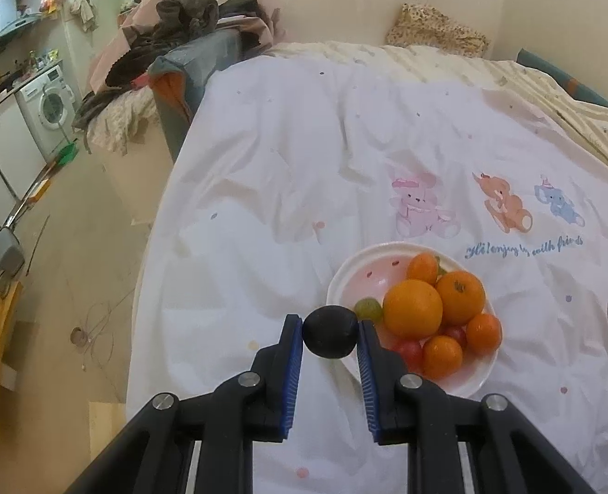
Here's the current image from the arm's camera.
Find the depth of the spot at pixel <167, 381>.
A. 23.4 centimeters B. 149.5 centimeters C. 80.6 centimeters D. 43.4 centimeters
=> A.
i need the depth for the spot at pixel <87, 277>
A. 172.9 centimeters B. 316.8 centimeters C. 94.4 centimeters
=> C.
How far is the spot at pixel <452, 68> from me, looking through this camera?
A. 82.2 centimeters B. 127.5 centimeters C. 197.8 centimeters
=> A.
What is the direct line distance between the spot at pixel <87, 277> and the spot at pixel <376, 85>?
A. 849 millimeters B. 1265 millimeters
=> B.
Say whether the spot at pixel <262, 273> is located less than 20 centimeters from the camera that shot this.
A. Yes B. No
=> B.
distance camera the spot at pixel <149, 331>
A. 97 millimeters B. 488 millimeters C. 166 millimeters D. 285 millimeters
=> D.
